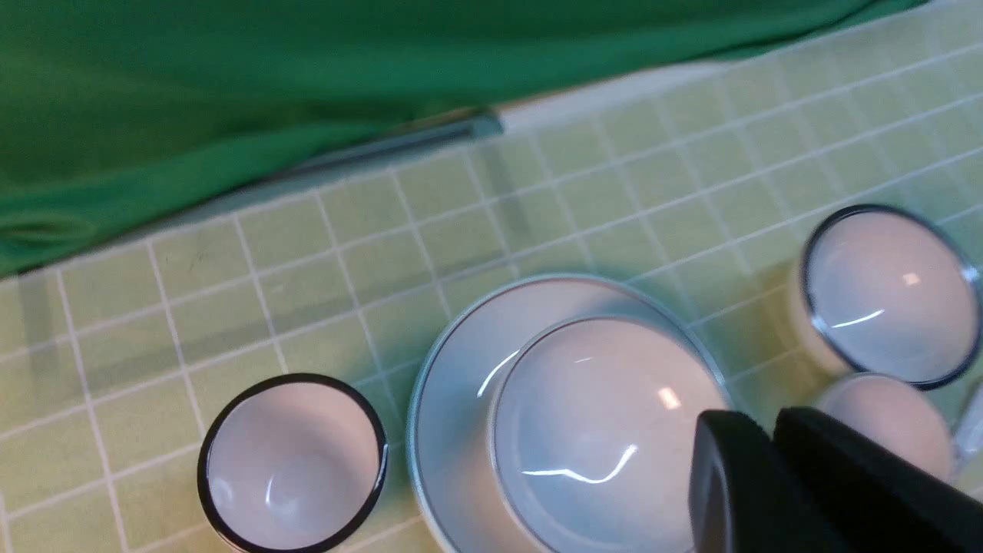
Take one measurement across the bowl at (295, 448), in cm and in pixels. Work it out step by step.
True size ≈ 7.3 cm
Edges: (198, 463), (386, 463)
Apparent size = 386 - 198 = 188 px
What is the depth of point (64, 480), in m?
0.33
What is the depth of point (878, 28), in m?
0.51
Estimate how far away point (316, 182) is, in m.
0.40
